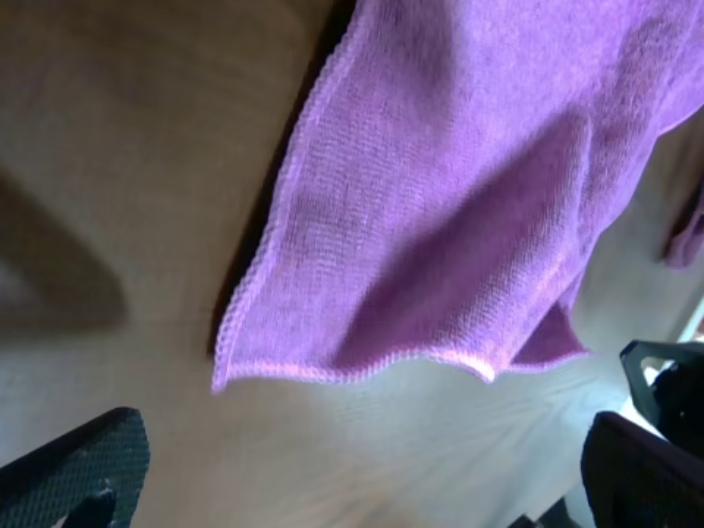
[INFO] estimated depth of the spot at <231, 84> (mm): 101
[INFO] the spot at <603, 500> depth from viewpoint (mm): 86
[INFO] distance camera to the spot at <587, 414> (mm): 633
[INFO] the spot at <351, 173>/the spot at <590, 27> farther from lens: spot at <590, 27>
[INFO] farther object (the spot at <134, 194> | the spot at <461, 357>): spot at <461, 357>
